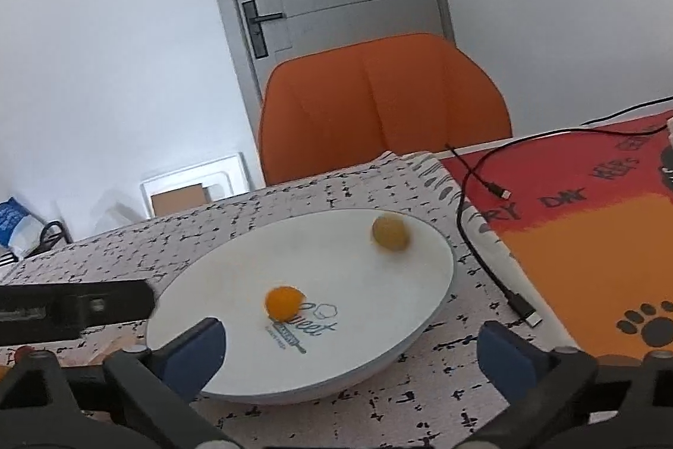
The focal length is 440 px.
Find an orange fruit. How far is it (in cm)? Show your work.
Pixel: (285, 302)
Edges: (271, 320), (293, 287)
Size in pixels = √((293 - 271)² + (320 - 287)²) = 40 px
Physical size ≈ 2.8 cm
Depth = focal length · physical size / size in pixels = 440 · 2.8 / 40 = 30.8 cm
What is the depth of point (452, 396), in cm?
21.4
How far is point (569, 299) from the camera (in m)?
0.267
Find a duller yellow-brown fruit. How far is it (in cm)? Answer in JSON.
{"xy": [389, 232], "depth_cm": 32.2}
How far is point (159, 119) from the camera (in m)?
1.699
